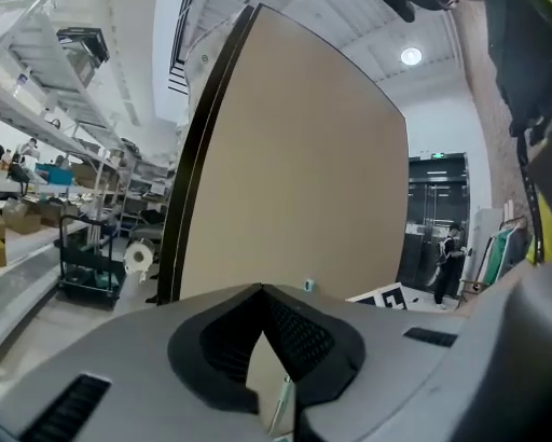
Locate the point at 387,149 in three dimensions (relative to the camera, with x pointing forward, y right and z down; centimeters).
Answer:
(55.9, 46.1, -28.0)

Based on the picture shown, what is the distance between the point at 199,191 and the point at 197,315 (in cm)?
23.7

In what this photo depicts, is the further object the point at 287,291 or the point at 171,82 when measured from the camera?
the point at 171,82

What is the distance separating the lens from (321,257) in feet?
1.359

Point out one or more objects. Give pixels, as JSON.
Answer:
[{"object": "mop shaft", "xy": [283, 405]}]

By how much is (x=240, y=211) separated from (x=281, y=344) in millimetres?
241

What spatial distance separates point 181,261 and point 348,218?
429 millimetres

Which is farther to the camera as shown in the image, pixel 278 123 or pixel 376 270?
pixel 376 270

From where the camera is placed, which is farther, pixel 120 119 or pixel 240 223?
pixel 120 119

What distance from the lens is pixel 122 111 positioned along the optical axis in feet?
6.057

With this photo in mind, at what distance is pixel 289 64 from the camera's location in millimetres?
315

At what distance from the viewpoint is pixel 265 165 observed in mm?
315

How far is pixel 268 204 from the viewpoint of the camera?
0.328 metres

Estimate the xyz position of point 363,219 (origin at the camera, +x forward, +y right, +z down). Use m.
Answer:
(0.494, 0.281, -0.001)

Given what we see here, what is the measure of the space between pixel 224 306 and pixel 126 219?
4.290 meters

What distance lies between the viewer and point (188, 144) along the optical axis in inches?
10.10

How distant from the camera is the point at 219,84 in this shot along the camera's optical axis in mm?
253

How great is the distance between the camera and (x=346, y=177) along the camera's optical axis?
17.19 inches
